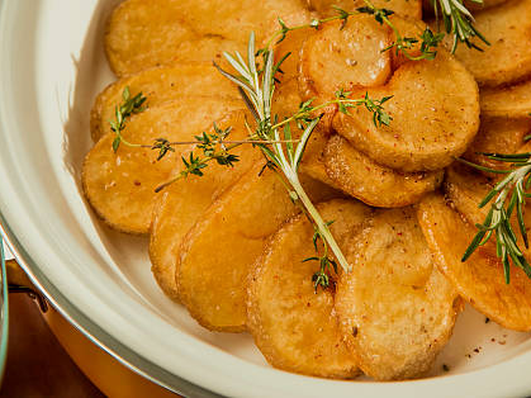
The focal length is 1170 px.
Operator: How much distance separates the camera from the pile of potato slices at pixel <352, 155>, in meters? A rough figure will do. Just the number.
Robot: 0.39
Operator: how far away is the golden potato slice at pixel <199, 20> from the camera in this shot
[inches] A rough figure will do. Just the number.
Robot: 17
